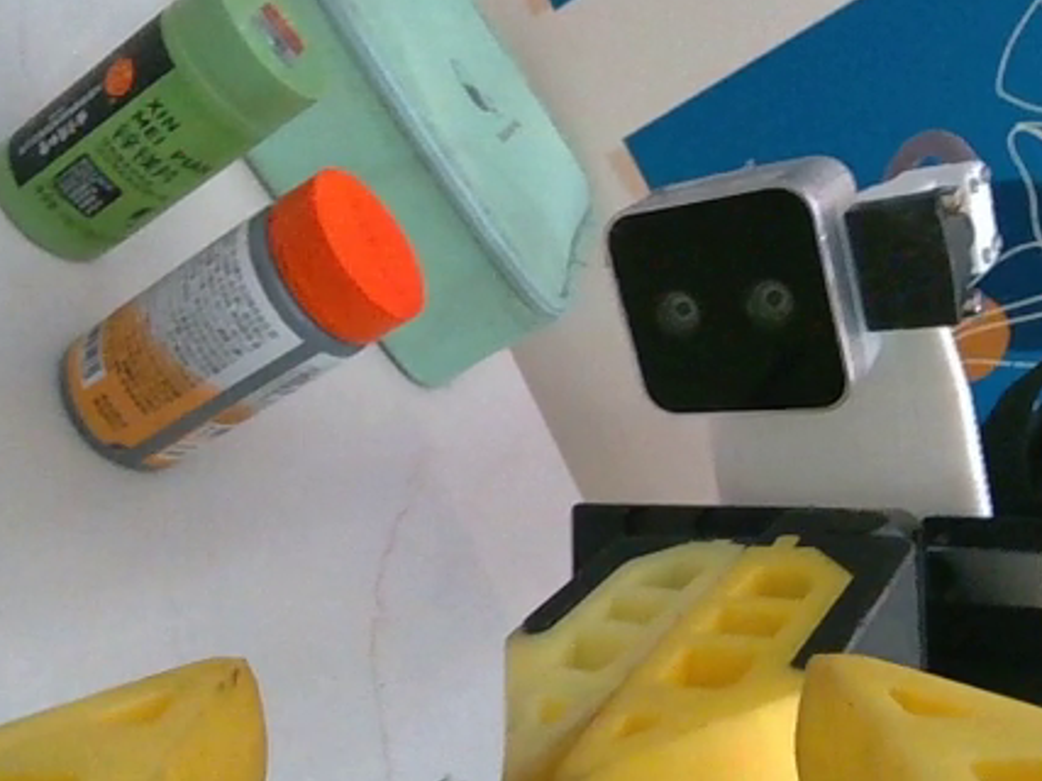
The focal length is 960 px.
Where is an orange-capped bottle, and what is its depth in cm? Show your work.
Pixel: (235, 328)
Edge pixels: (74, 421), (400, 226)
Size in the image = √((400 − 74)² + (421 − 226)²) = 380 px
Actual size ≈ 11.8 cm
Distance from the camera = focal length × actual size ÷ size in the image = 960 × 11.8 ÷ 380 = 29.8 cm
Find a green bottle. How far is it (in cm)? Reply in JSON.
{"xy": [184, 108], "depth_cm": 29.3}
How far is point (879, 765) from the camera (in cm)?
7.4
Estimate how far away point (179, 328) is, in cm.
28.2
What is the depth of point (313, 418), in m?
0.418
